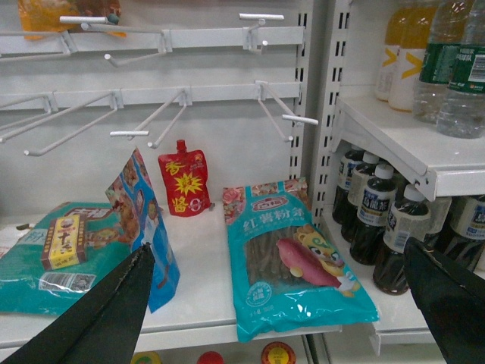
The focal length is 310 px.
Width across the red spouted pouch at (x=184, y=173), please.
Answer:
3.7 inches
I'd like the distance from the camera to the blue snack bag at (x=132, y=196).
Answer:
16.0 inches
